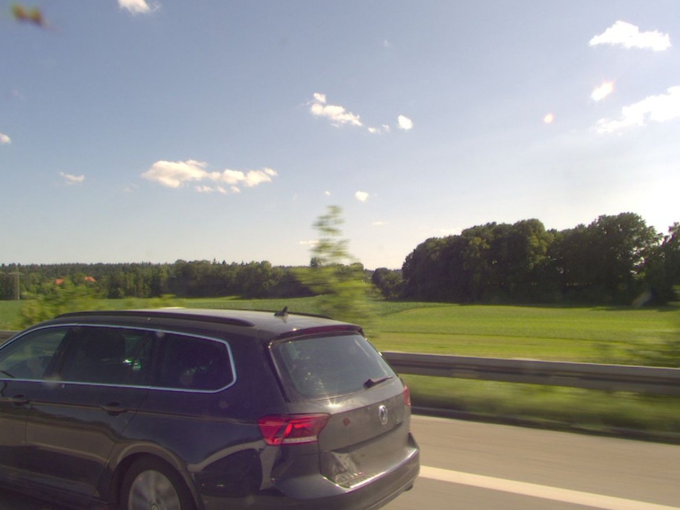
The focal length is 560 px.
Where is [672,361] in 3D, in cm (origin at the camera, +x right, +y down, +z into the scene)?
(564, 174, 954)

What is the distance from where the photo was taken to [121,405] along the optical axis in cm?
333

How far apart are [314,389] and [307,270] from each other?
11.6m

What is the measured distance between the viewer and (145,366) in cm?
344

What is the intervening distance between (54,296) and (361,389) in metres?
18.8

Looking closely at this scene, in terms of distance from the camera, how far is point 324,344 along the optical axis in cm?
287

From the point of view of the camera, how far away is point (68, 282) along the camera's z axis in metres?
19.1

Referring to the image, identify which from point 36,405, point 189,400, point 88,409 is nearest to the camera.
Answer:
point 189,400

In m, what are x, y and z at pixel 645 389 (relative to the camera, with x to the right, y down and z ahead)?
(3.54, 1.51, 6.52)

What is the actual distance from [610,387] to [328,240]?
8467mm

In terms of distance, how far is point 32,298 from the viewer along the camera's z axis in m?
18.6

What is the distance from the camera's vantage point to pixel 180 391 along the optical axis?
3.34m

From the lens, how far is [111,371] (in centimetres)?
355

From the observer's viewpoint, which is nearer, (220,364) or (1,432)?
(220,364)

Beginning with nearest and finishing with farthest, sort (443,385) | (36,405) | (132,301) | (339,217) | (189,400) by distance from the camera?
(443,385), (189,400), (36,405), (339,217), (132,301)

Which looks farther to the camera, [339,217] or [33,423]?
[339,217]

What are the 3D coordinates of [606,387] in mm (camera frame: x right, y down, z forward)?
(3204, 1541, 6744)

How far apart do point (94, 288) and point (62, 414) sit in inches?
688

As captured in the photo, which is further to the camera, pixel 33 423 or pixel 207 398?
pixel 33 423

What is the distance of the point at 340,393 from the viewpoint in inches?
106

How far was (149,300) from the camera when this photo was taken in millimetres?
17865

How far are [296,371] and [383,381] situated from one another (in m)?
0.47

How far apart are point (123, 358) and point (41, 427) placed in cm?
71
